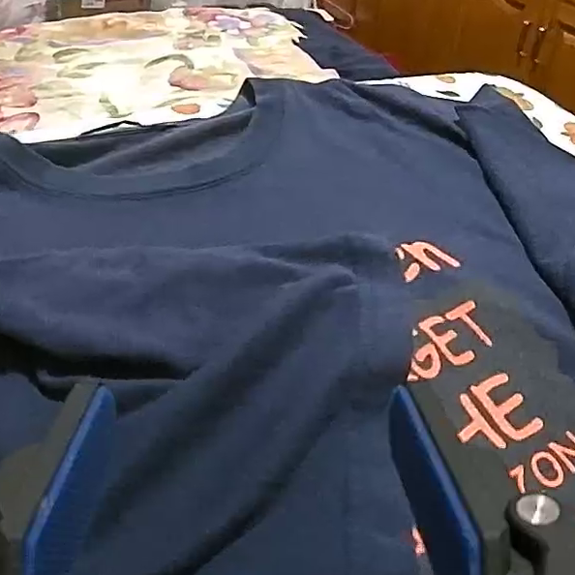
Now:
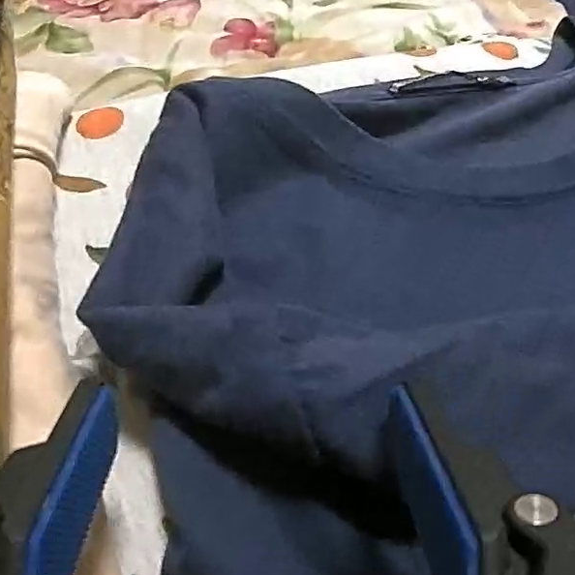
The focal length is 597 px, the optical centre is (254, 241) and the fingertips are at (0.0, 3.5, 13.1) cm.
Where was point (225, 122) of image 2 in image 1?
out of view
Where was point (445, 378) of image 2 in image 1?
[39, 272]
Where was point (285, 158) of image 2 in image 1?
out of view
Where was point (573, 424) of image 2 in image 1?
[129, 310]
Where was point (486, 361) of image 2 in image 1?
[69, 267]
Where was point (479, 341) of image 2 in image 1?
[68, 258]
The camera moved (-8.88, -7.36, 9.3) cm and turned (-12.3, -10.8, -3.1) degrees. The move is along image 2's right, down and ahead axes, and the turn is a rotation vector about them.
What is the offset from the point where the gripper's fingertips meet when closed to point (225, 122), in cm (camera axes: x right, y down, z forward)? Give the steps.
Same point in image 1: out of view, so can't triangulate
Estimated depth ≈ 19.9 cm
Right of the camera = (x − centre x) × depth / focal length = (225 − 254) × 19.9 / 597 = -1.0 cm
Down from the camera = (y − centre y) × depth / focal length = (122 − 241) × 19.9 / 597 = -4.0 cm
From the fingertips = (right, down, depth) − fingertips = (-1.0, -4.0, 19.9) − (0.0, 3.5, 13.1) = (-1.0, -7.5, 6.8) cm
Between the fingers? no
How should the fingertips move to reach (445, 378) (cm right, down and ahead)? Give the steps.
Same point in image 1: (39, 272)
Lens distortion: too large to triangulate
Estimated depth ≈ 14.2 cm
Right of the camera ≈ 4.8 cm
Down from the camera ≈ 3.4 cm
From the fingertips = (right, down, depth) − fingertips = (4.8, 3.4, 14.2) − (0.0, 3.5, 13.1) = (4.8, -0.1, 1.1) cm
Between the fingers? maybe
